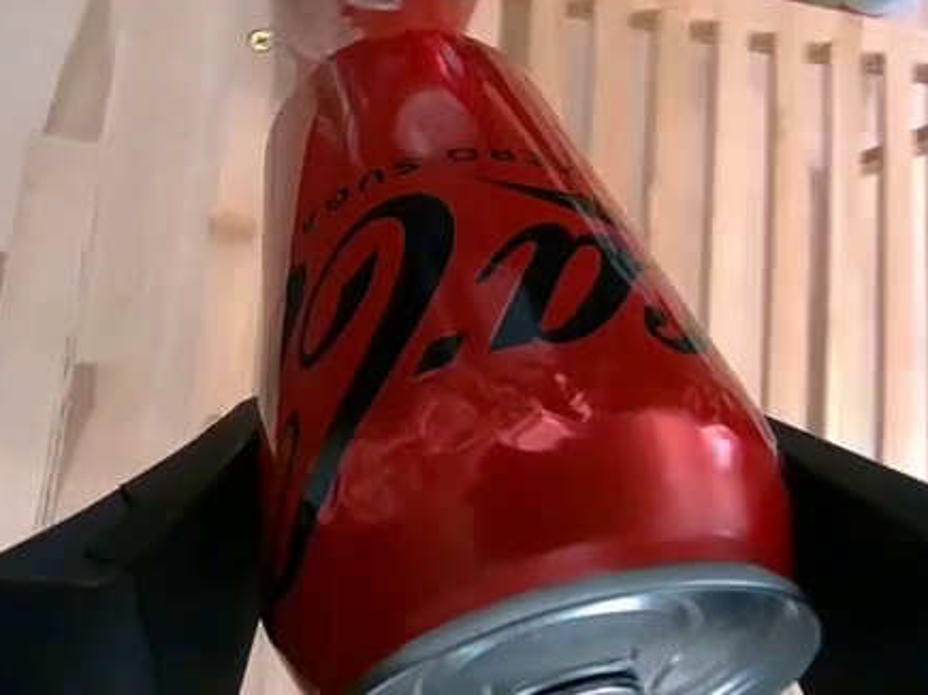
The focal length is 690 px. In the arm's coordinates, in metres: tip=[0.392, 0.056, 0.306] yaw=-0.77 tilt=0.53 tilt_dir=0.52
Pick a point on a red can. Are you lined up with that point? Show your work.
Red can: pixel (493, 378)
Going straight down, the gripper lands at: (519, 427)
Error right in the picture ≈ -0.013 m
Error up in the picture ≈ 0.006 m
Picture right, in the arm's axes = (cos(yaw), sin(yaw)) = (cos(-0.77), sin(-0.77)) = (0.718, -0.696)
Picture up, in the arm's axes = (-sin(yaw), cos(yaw)) = (0.696, 0.718)
Move = error right × picture right + error up × picture up = -0.013 × (0.718, -0.696) + 0.006 × (0.696, 0.718) = (-0.005, 0.013) m
Target = tip + move = (0.392, 0.056) + (-0.005, 0.013) = (0.387, 0.069) m
Distance to move = √((-0.005)² + 0.013²) = 0.014 m
Lined up (within 0.02 m)? 0.014 < 0.02, so yes
